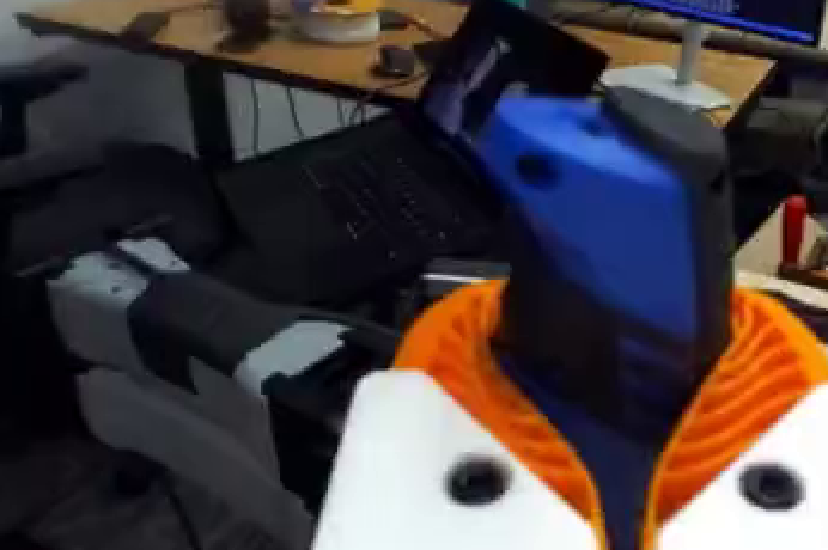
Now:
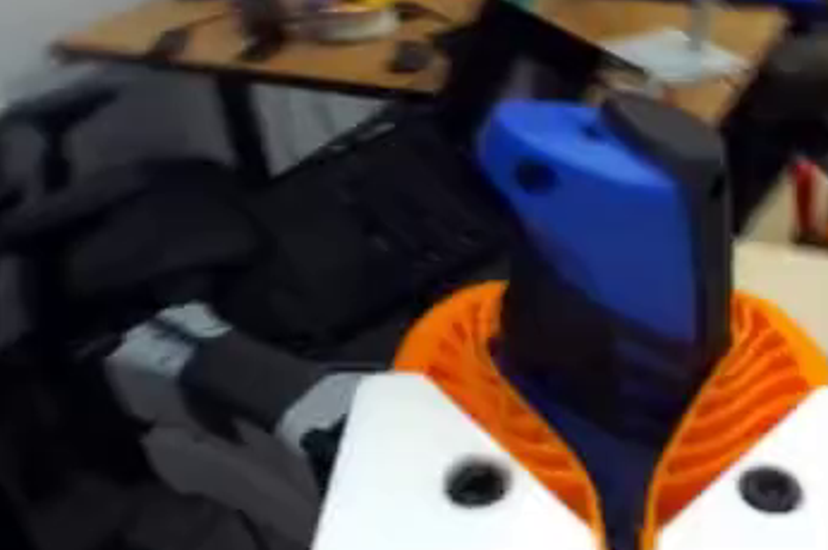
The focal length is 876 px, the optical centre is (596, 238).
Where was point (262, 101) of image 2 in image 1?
[233, 95]
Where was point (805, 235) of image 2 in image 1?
[789, 272]
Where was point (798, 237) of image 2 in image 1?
[782, 273]
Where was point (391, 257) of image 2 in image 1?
[361, 249]
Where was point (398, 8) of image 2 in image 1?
[385, 16]
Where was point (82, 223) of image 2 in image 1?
[30, 193]
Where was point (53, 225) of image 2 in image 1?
out of view
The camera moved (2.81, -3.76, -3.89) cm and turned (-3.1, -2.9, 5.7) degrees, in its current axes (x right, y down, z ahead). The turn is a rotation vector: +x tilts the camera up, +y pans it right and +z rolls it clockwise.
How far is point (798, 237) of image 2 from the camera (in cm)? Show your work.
Same point in image 1: (782, 273)
Lens distortion: small
Without the rotation = (782, 273) rotated by (3.1, 2.9, -5.7) degrees = (829, 205)
Shift in y = 205 - 237 = -32 px
Pixels from centre = 205 - 238 = -33 px
Depth = (focal length * move down - pixels from centre * move ahead) / shift = (876 * (-3.76) - (-33) * (-3.89)) / (-32) = (-3293.76 - 128.37) / (-32) = -3422.13 / (-32) = 106.9 cm
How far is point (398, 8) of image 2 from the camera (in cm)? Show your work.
Same point in image 1: (385, 16)
Lens distortion: small
Without the rotation = (385, 16) rotated by (3.1, 2.9, -5.7) degrees = (405, -12)
Shift in y = -12 - 8 = -20 px
Pixels from centre = -12 - 238 = -250 px
Depth = (focal length * move down - pixels from centre * move ahead) / shift = (876 * (-3.76) - (-250) * (-3.89)) / (-20) = (-3293.76 - 972.5) / (-20) = -4266.26 / (-20) = 213.3 cm
